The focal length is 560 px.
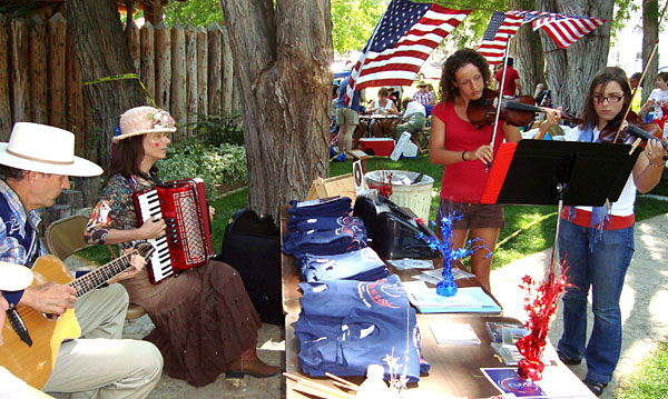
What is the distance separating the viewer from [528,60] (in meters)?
18.0

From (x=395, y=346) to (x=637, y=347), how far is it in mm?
3083

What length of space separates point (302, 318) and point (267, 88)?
3.15 meters

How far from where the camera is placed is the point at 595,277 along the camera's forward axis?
3.59 metres

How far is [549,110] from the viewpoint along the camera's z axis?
13.0 ft

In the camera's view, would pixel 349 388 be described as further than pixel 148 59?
No

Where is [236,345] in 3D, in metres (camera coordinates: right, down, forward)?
(-0.67, 1.01, 3.87)

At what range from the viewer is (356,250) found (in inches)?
131

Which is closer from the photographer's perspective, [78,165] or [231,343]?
[78,165]

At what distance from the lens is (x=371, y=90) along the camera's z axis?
34.2 metres

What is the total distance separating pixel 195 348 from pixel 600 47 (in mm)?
10189

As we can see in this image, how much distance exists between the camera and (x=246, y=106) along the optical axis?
5383mm

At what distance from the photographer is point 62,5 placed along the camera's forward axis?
10422 millimetres

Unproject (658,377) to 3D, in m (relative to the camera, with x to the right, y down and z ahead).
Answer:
(2.27, 1.25, 3.93)

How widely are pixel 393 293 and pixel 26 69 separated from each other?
7.59 m

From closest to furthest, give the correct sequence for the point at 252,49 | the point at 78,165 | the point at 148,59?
the point at 78,165
the point at 252,49
the point at 148,59

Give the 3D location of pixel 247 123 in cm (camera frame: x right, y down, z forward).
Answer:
(-84, -73, 543)

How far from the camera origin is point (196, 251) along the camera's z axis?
3.80m

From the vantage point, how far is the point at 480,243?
4.08 metres

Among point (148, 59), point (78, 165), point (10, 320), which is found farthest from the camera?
point (148, 59)

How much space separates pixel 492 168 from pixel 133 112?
7.88 feet

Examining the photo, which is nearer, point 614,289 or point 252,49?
point 614,289

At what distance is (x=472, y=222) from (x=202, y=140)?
6990mm
